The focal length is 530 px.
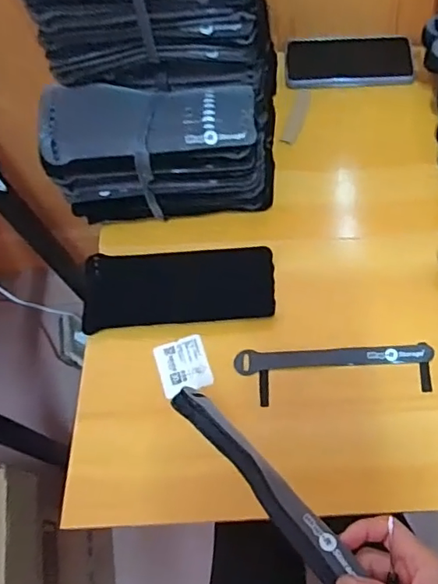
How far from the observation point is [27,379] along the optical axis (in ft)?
4.247

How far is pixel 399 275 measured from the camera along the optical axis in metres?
0.569

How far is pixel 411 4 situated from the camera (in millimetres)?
674

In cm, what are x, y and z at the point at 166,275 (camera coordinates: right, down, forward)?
(-5.0, -1.2, 63.8)

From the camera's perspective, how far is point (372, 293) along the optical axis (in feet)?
1.855

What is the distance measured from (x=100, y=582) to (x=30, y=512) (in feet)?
0.812

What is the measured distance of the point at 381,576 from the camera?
1.086ft

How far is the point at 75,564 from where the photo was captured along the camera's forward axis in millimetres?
813

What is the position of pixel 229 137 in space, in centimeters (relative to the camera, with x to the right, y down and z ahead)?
(1.9, -14.1, 54.2)

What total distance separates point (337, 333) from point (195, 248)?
0.197 m

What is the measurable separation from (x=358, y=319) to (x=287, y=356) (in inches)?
3.55

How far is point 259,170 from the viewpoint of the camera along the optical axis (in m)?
0.578

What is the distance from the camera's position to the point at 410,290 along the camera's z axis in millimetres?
557

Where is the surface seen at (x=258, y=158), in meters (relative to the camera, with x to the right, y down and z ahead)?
(0.051, -0.135, 0.590)

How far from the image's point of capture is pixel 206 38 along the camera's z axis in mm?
553
